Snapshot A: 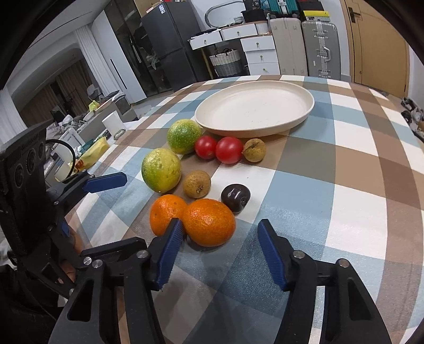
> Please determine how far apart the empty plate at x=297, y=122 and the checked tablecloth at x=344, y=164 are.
approximately 3.3 inches
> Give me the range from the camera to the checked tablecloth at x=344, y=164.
approximately 5.9 inches
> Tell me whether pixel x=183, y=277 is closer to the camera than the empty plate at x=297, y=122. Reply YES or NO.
YES
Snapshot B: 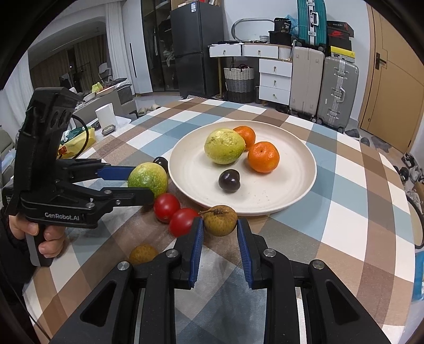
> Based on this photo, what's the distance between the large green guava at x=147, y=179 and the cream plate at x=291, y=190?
approximately 6.9 inches
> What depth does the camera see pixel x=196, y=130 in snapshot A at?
approximately 8.5 inches
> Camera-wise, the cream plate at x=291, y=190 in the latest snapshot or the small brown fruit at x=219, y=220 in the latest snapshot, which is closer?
the small brown fruit
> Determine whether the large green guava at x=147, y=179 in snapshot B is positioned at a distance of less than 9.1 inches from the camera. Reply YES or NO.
YES
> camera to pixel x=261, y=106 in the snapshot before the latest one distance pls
approximately 10.9 inches
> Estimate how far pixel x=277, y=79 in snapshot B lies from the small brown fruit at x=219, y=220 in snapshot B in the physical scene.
approximately 73.7 inches
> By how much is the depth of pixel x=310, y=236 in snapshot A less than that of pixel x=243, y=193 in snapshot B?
3.3 inches
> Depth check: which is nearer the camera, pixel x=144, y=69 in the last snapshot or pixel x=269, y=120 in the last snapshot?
pixel x=269, y=120 in the last snapshot
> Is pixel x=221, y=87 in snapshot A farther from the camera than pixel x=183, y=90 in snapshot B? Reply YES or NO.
NO
